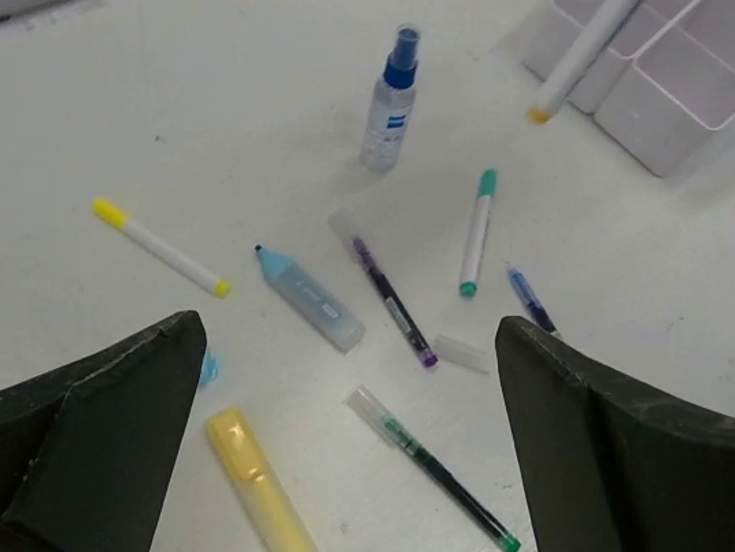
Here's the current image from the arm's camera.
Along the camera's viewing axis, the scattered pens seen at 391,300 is 398 mm out.
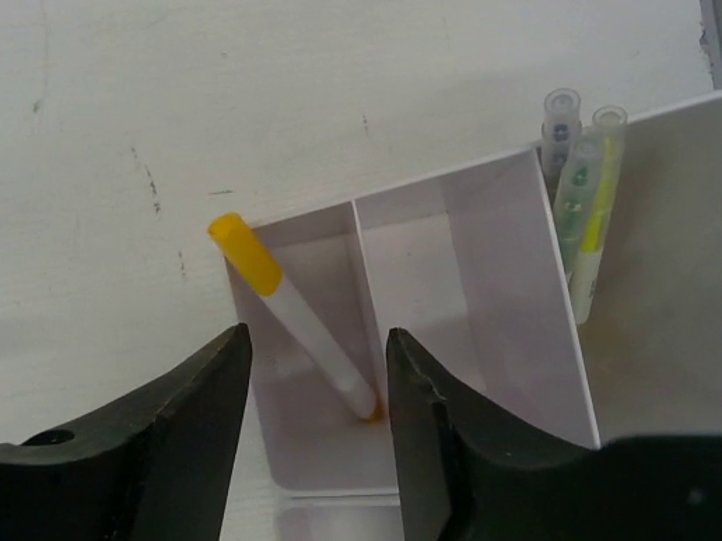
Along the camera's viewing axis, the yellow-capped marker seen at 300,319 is 199 mm out.
